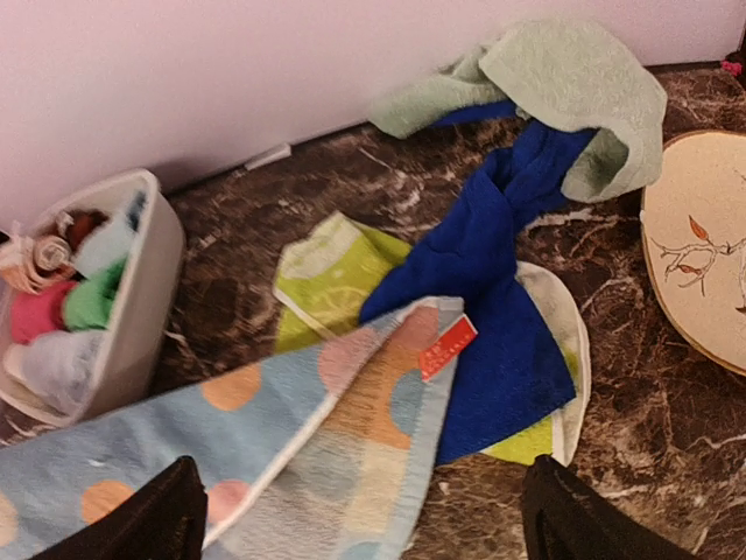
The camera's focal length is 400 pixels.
Operator: Vertically in the frame, which direction is the towel located at (565, 70) from the white tub located at (125, 362): down or up?
Robot: Up
Operator: To sit in the horizontal centre of the image, should the towel located at (565, 70) move right or left?
Robot: Left
Operator: Tell me if the fingertips are on the left or right side of the white tub located at (125, 362) as seen in the image.
Robot: Right
